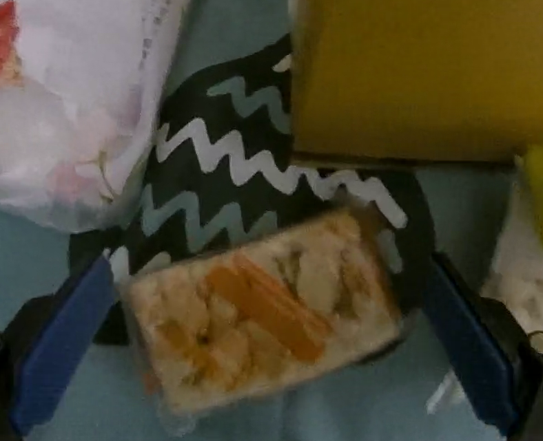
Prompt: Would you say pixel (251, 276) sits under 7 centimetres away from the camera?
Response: no

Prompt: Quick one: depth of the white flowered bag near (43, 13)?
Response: Around 11 centimetres.

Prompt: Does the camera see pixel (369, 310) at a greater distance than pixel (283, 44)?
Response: no

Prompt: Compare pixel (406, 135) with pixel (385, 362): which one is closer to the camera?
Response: Pixel (406, 135) sits closer.

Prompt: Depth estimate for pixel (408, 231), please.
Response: The camera is 16 centimetres from pixel (408, 231).

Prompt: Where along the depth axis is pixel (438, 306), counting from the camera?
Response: Depth: 10 centimetres.

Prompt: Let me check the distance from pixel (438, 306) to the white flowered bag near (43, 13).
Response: 14 centimetres or so.

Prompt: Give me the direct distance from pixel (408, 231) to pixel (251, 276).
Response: roughly 7 centimetres

